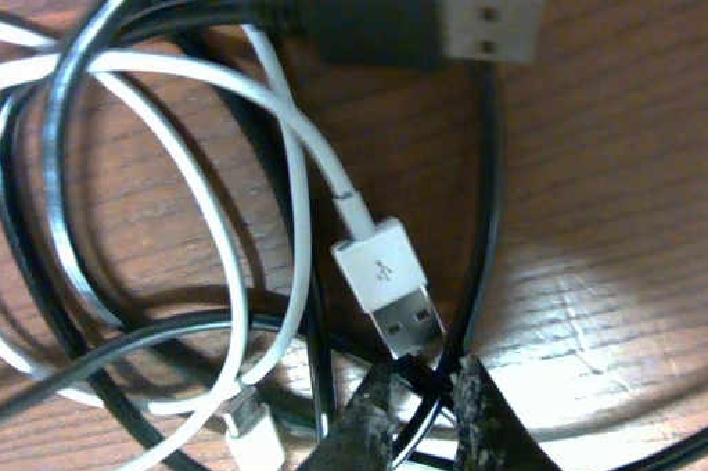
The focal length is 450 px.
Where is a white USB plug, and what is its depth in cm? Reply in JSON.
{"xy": [378, 262], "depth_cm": 8.9}
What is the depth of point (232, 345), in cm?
9.7
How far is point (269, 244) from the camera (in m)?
0.094
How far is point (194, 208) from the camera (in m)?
0.092
